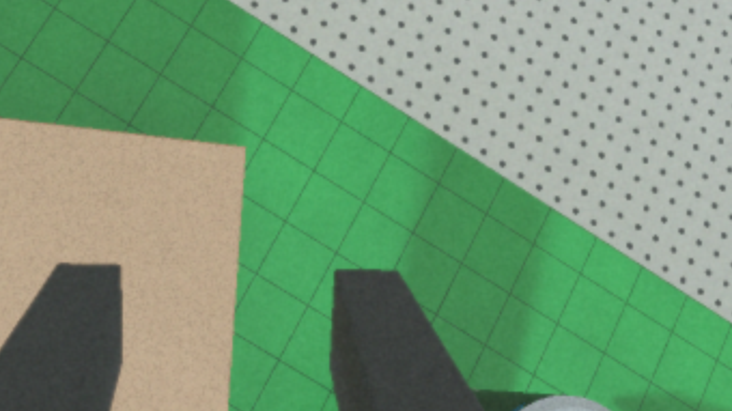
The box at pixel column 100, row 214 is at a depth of 0.391 m.
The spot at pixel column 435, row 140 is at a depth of 0.509 m.
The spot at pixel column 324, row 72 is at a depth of 0.494 m.
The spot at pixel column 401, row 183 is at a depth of 0.499 m.
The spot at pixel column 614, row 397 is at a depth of 0.522 m.
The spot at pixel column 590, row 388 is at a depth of 0.519 m.
